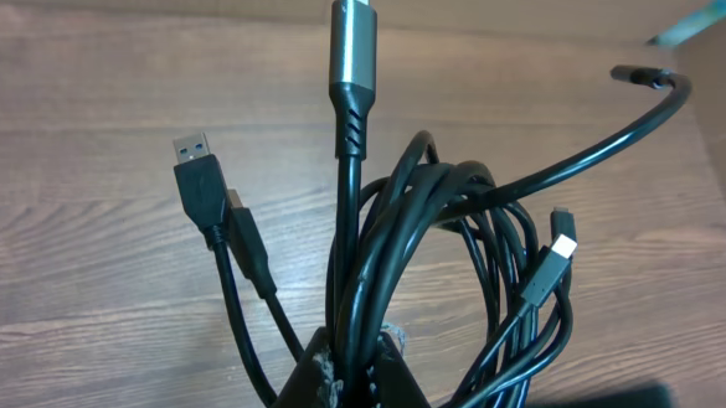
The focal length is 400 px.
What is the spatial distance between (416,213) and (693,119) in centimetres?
96.6

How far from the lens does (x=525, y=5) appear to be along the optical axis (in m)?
0.64

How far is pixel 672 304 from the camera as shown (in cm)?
65.9

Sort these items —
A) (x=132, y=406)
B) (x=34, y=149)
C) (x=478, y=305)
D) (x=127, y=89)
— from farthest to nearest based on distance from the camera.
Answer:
(x=478, y=305)
(x=127, y=89)
(x=34, y=149)
(x=132, y=406)

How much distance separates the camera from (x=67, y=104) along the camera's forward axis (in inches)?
18.51

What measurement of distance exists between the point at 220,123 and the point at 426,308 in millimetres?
361

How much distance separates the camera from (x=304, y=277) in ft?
1.63

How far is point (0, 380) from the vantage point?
38.7 cm

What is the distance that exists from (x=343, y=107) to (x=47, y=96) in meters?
0.53

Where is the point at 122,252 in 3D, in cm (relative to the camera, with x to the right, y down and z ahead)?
(-26.9, 5.4, 44.7)

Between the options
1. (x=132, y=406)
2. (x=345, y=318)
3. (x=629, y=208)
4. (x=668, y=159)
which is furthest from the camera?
(x=668, y=159)

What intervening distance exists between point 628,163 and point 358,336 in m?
0.79

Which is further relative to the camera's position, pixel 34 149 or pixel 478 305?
pixel 478 305

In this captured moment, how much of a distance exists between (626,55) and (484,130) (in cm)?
39.9

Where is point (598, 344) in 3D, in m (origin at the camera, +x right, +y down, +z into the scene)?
(0.353, 0.210, 0.598)

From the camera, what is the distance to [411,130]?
598 millimetres

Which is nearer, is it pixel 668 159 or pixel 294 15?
pixel 294 15

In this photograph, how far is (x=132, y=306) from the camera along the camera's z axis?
436 millimetres

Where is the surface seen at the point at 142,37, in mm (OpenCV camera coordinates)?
(-285, -214, 517)

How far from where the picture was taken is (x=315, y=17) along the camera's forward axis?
1.939ft

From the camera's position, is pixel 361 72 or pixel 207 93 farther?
pixel 207 93

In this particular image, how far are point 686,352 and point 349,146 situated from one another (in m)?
0.80

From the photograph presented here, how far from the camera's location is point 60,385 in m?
0.40
